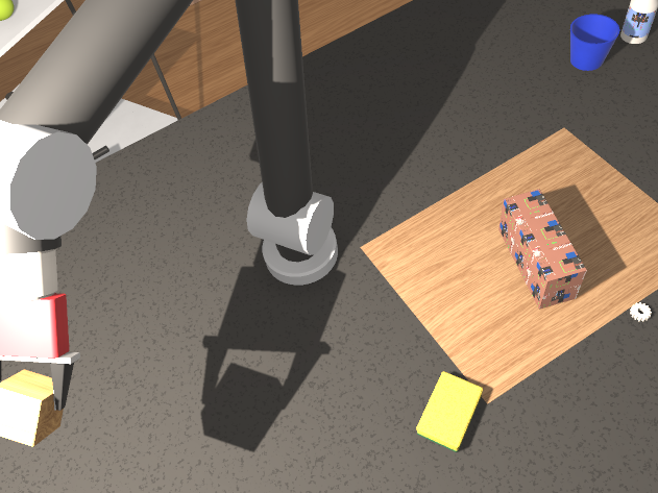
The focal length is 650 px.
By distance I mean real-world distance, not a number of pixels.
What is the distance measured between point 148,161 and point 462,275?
67.2cm

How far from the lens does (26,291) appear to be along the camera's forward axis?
0.58 m

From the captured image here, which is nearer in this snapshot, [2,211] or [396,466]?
[2,211]

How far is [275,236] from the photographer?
1020 mm

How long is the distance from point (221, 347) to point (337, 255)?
0.823ft

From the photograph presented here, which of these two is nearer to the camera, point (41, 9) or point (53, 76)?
point (53, 76)

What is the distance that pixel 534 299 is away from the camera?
1.03 m

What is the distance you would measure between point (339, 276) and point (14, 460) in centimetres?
58.6

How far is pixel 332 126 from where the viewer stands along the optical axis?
130.6 centimetres

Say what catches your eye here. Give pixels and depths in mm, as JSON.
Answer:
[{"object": "gear", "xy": [640, 307], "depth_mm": 1000}, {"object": "sponge", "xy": [449, 411], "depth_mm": 926}, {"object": "cup", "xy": [592, 33], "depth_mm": 1311}, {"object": "cube", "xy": [24, 409], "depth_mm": 594}]

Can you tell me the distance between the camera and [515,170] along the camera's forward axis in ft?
3.90

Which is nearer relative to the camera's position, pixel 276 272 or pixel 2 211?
pixel 2 211

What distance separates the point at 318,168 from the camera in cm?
124.9

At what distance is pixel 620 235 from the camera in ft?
3.56

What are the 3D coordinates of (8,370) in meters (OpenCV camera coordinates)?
(-0.536, 0.208, 1.082)

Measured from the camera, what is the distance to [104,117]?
0.61m

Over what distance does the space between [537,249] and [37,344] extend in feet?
2.33

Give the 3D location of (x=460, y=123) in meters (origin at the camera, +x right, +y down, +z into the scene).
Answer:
(0.257, -0.240, 1.269)
